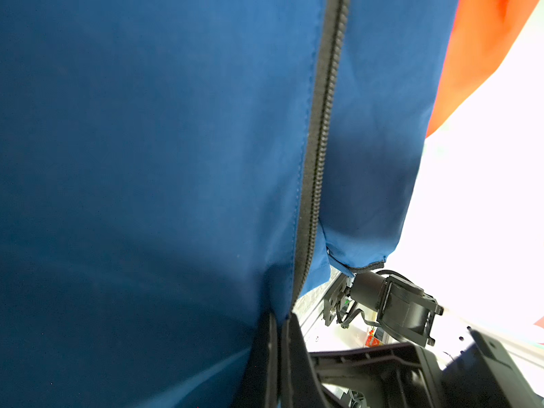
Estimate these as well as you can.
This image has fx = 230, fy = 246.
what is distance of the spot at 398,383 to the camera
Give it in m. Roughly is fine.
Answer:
0.14 m.
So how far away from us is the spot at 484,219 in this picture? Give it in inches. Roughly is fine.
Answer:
21 in.
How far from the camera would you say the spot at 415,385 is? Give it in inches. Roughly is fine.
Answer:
5 in.
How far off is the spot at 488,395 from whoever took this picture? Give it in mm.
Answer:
116 mm.
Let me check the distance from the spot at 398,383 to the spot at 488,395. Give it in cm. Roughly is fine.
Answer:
4 cm.
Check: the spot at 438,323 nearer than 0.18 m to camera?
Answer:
No.
